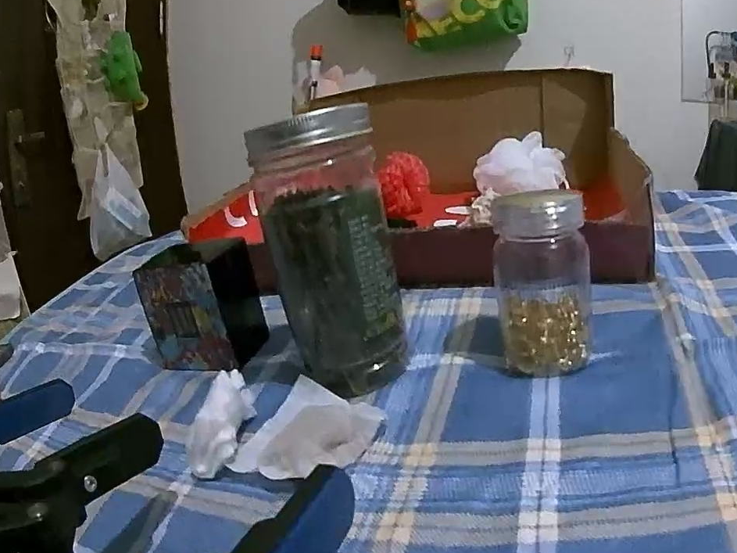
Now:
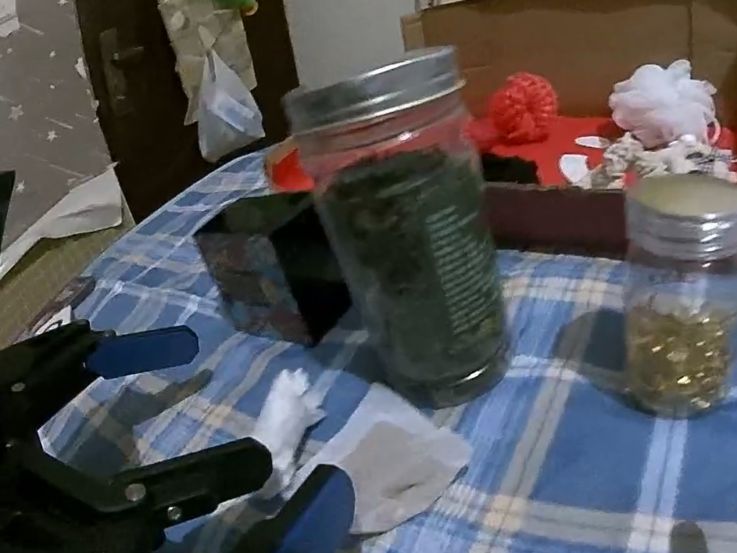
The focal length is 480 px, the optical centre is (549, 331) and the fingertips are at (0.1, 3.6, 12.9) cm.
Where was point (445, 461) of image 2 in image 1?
[367, 417]
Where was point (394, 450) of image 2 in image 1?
[323, 418]
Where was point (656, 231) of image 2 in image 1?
[514, 220]
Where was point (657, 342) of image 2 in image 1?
[525, 314]
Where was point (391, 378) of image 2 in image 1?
[314, 373]
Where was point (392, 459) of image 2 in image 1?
[323, 423]
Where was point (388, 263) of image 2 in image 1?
[316, 263]
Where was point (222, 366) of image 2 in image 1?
[152, 396]
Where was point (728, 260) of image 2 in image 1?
[570, 242]
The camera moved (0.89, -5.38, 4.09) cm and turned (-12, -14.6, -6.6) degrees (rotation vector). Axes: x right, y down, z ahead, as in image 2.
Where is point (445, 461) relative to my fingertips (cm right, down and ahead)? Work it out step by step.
In image 1: (367, 417)
Lens distortion: small
Corrected for the turn = (367, 417) rotated by (12, 14.6, 6.6) degrees = (496, 300)
Parallax in y = 300 - 461 = -161 px
Pixels from centre = 300 - 331 = -31 px
Depth = (focal length × move down - pixels from centre × move ahead) / parallax = (480 × (-5.38) - (-31) × 4.09) / (-161) = (-2582.4 - (-126.79)) / (-161) = -2455.61 / (-161) = 15.3 cm
Right of the camera ≈ -3.4 cm
Down from the camera ≈ 4.3 cm
Offset = (right, down, depth) - fingertips = (-3.4, 4.3, 15.3) - (0.1, 3.6, 12.9) = (-3.5, 0.7, 2.4) cm
Is that point where the fingertips would close? no
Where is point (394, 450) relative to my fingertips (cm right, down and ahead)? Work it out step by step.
In image 1: (323, 418)
Lens distortion: noticeable, but triangulation still works here
Corrected for the turn = (323, 418) rotated by (12, 14.6, 6.6) degrees = (459, 296)
Parallax in y = 296 - 450 = -154 px
Pixels from centre = 296 - 331 = -35 px
Depth = (focal length × move down - pixels from centre × move ahead) / parallax = (480 × (-5.38) - (-35) × 4.09) / (-154) = (-2582.4 - (-143.15)) / (-154) = -2439.25 / (-154) = 15.8 cm
Right of the camera ≈ -5.4 cm
Down from the camera ≈ 4.2 cm
Offset = (right, down, depth) - fingertips = (-5.4, 4.2, 15.8) - (0.1, 3.6, 12.9) = (-5.5, 0.6, 2.9) cm
Is that point where the fingertips would close? no
